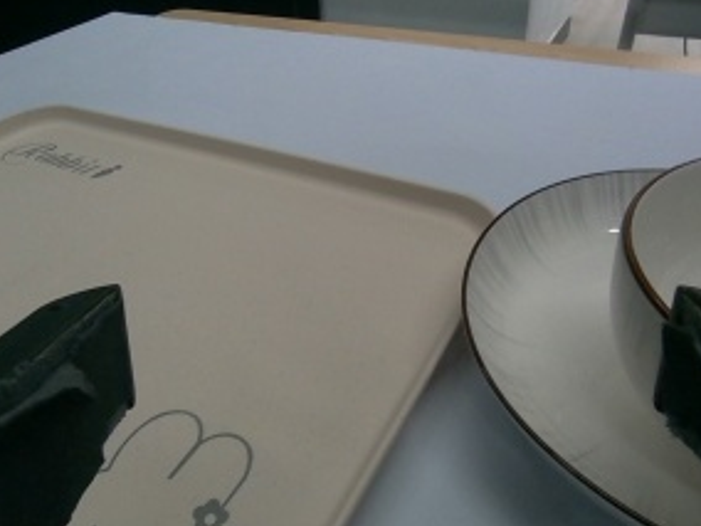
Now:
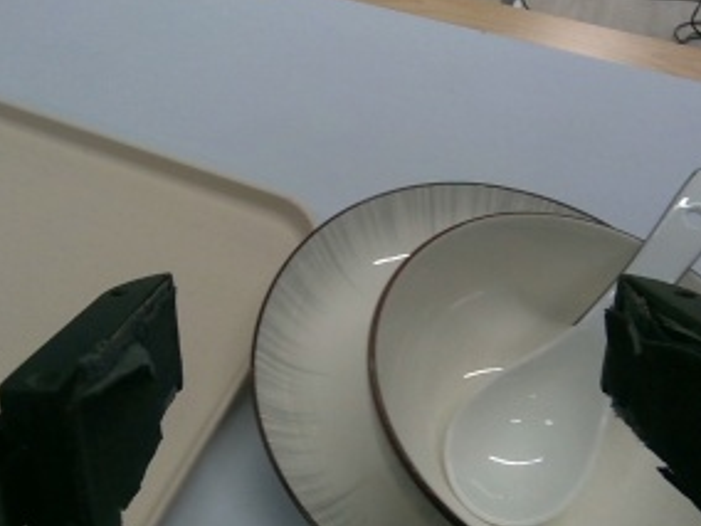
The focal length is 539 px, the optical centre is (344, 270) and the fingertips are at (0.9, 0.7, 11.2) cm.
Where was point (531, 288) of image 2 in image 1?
out of view
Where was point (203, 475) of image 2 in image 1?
[412, 441]
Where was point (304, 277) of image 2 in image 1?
[500, 254]
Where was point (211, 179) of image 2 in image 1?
[385, 184]
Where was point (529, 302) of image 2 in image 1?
out of view
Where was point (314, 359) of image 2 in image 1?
[515, 330]
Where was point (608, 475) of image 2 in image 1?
out of view
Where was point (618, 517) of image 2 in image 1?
out of view
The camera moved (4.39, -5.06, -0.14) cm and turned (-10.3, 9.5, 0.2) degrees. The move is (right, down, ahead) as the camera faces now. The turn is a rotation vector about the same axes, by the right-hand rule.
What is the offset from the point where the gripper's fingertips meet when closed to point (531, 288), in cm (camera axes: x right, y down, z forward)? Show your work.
In image 1: out of view, so can't triangulate
Depth by eye ≈ 20.0 cm
Right of the camera = (x - centre x) * depth / focal length = (531 - 344) * 20.0 / 539 = 6.9 cm
Down from the camera = (y - centre y) * depth / focal length = (288 - 270) * 20.0 / 539 = 0.7 cm
From the fingertips = (right, down, depth) - fingertips = (6.9, 0.7, 20.0) - (0.9, 0.7, 11.2) = (6.0, 0.0, 8.8) cm
Between the fingers? no
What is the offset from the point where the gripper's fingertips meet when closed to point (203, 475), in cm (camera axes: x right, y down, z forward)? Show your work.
In image 1: (412, 441)
Lens distortion: small
With the camera's turn undone = (412, 441) rotated by (10.3, -9.5, -0.2) degrees = (322, 338)
Shift in y = 338 - 475 = -137 px
Pixels from centre = 338 - 270 = 68 px
Depth = (focal length * move down - pixels from centre * move ahead) / shift = (539 * (-5.06) - 68 * (-0.14)) / (-137) = (-2727.34 - (-9.52)) / (-137) = -2717.82 / (-137) = 19.8 cm
Right of the camera = (x - centre x) * depth / focal length = (203 - 344) * 19.8 / 539 = -5.2 cm
Down from the camera = (y - centre y) * depth / focal length = (475 - 270) * 19.8 / 539 = 7.5 cm
From the fingertips = (right, down, depth) - fingertips = (-5.2, 7.5, 19.8) - (0.9, 0.7, 11.2) = (-6.1, 6.8, 8.6) cm
Between the fingers? no
